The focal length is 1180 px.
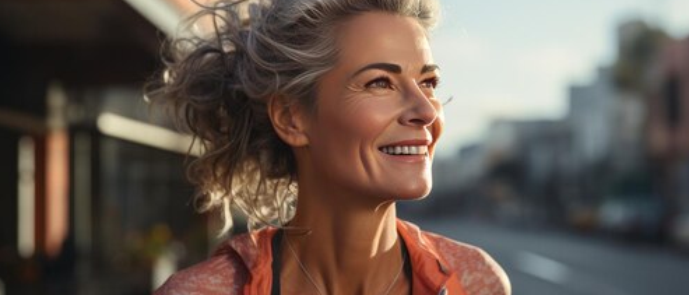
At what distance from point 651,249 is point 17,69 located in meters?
26.9

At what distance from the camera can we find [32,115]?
44.2 ft

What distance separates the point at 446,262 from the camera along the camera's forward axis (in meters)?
2.71

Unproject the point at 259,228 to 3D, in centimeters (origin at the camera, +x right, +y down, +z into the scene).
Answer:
(-21, 20, 297)

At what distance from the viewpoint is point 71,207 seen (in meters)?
16.0

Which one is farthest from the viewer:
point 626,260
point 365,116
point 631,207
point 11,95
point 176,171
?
point 631,207

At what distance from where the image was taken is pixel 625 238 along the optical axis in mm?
43398

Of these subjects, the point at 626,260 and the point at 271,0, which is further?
the point at 626,260

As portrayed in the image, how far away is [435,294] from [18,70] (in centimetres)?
1055

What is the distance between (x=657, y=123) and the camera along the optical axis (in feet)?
199

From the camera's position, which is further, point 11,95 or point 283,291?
point 11,95

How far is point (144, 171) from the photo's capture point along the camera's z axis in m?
18.6

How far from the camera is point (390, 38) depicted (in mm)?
2596

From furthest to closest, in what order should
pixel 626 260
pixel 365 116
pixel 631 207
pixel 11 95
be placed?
pixel 631 207 → pixel 626 260 → pixel 11 95 → pixel 365 116

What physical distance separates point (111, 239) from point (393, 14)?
14546 millimetres

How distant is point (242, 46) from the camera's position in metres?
2.74

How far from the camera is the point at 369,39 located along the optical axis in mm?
2592

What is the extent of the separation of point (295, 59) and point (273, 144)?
1.11 feet

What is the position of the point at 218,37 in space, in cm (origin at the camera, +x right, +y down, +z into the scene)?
(-30, -26, 285)

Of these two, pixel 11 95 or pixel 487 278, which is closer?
pixel 487 278

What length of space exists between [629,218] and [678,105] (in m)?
17.0

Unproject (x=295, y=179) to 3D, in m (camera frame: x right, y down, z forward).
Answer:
(-0.12, 0.08, 2.93)

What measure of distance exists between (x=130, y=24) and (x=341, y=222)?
19.0ft
